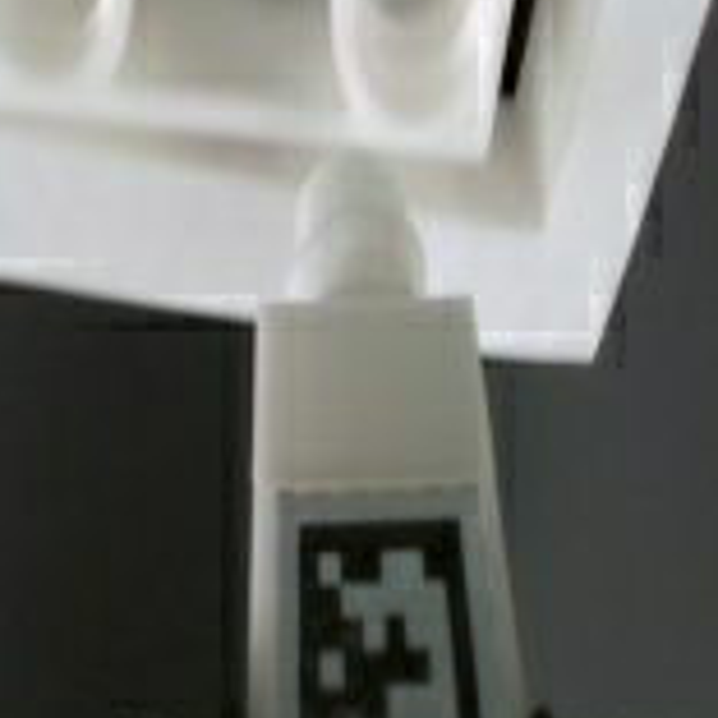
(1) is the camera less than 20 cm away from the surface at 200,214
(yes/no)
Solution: Yes.
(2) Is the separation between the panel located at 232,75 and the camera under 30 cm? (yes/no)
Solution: Yes.
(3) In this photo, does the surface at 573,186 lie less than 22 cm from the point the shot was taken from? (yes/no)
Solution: Yes.
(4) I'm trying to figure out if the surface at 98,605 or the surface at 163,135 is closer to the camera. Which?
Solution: The surface at 163,135.
